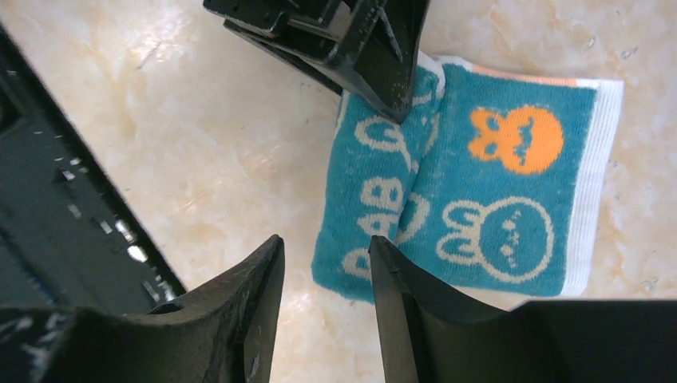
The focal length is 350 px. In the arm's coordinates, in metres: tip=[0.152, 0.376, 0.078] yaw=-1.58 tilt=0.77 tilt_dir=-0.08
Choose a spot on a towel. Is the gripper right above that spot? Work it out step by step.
Towel: pixel (469, 183)
Where the gripper would land: (327, 229)
Offset right in the image ~ 0.082 m
Offset up in the image ~ 0.022 m
Image right, in the arm's axes = (cos(yaw), sin(yaw)) = (cos(-1.58), sin(-1.58)) = (-0.009, -1.000)
Image up, in the arm's axes = (-sin(yaw), cos(yaw)) = (1.000, -0.009)
Move = offset right * image right + offset up * image up = 0.082 * (-0.009, -1.000) + 0.022 * (1.000, -0.009) = (0.021, -0.082) m
Goal = tip + move = (0.152, 0.376) + (0.021, -0.082) = (0.173, 0.294) m
Distance to move = sqrt(0.021**2 + (-0.082)**2) = 0.085 m
Lined up (within 0.02 m)? 0.085 >= 0.02, so no
